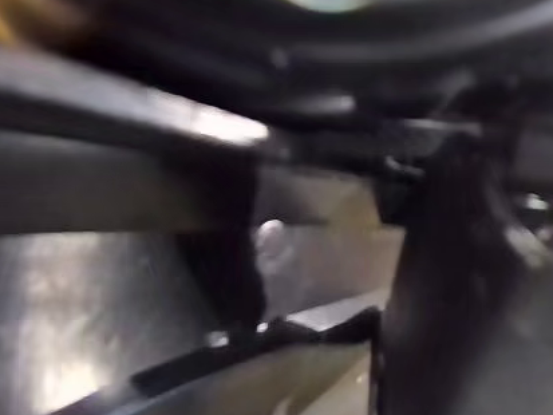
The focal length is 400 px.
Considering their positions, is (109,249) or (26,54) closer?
(26,54)

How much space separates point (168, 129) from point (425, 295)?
4.3 cm

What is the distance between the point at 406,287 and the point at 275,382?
0.044 meters

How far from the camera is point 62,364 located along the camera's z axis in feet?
0.239

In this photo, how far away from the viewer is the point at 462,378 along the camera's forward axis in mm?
52

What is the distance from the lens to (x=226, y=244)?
0.085 meters

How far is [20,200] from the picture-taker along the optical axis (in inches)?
2.10

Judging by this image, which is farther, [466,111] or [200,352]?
[200,352]

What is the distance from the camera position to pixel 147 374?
0.263 feet

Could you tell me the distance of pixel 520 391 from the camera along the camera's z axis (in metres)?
0.048

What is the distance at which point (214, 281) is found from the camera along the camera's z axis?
3.33 inches

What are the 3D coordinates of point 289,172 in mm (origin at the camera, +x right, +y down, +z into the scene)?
(2, -6, 65)

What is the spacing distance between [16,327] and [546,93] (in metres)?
0.085

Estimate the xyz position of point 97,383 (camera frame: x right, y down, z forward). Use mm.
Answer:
(-32, 32, 77)

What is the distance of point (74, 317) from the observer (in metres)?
0.071

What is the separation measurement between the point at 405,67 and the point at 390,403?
57 millimetres

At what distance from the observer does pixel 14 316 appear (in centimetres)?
6.8

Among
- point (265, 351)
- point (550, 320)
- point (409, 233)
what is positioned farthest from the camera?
point (265, 351)

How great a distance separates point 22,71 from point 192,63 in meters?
0.019

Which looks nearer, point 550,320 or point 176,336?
point 550,320

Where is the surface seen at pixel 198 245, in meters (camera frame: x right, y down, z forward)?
(-0.015, 0.008, 0.083)

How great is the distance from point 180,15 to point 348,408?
0.103 meters

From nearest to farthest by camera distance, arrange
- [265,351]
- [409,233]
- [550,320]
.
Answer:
[550,320] < [409,233] < [265,351]
